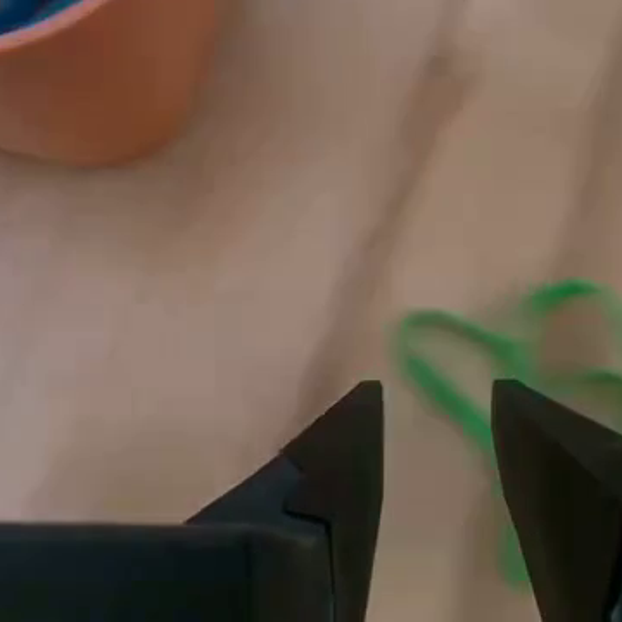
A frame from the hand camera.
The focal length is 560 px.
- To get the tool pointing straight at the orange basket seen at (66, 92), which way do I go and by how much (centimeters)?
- 6.2 centimeters to the left, 5.9 centimeters up.
